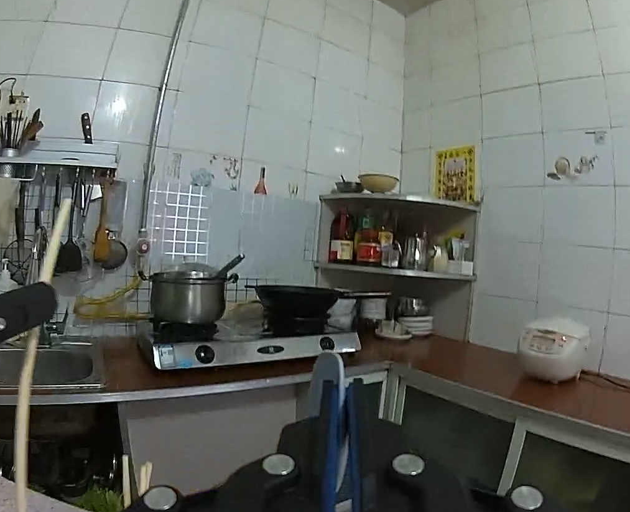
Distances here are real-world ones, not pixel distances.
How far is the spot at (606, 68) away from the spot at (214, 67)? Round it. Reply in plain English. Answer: Straight-line distance, the spot at (606, 68) to the spot at (214, 67): 6 feet.
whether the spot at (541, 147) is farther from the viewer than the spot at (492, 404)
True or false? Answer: true
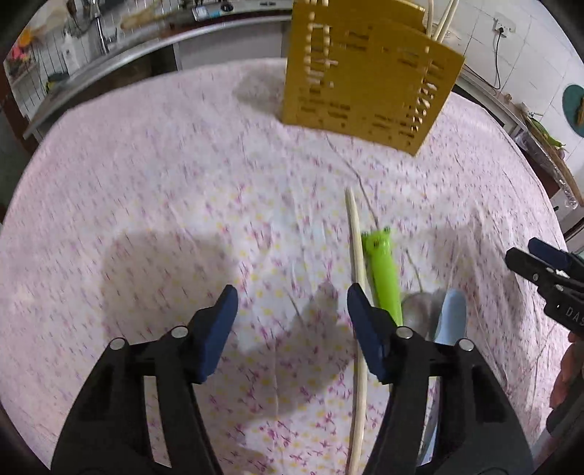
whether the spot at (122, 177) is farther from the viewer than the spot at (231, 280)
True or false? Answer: true
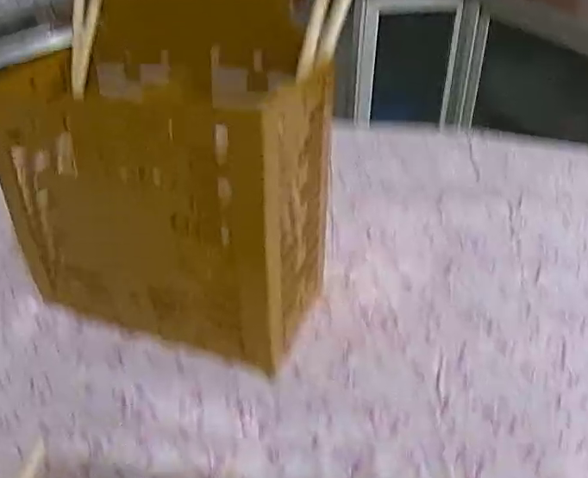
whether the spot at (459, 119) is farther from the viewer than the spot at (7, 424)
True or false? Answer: true
